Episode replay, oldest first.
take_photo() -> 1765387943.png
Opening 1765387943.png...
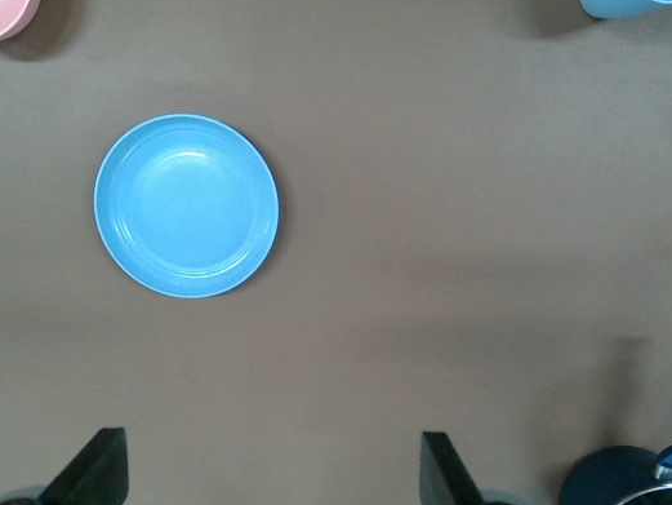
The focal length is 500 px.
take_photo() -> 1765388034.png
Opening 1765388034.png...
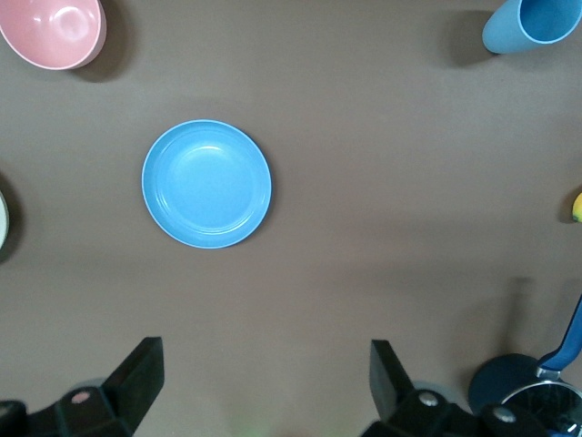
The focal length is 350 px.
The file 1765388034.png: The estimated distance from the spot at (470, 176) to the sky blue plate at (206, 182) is 41.6 cm.
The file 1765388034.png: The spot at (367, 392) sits 63.6 cm from the camera.
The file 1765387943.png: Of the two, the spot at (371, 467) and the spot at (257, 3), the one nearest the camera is the spot at (257, 3).
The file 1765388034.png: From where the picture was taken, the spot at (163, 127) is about 54.0 cm away.
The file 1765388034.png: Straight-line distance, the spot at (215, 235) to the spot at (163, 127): 18.4 cm.
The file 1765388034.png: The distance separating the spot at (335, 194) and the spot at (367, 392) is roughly 36.9 cm.
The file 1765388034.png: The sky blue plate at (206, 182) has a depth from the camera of 55.2 cm.
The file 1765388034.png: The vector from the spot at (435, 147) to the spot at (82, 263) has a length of 60.4 cm.
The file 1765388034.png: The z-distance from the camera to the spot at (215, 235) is 56.6 cm.
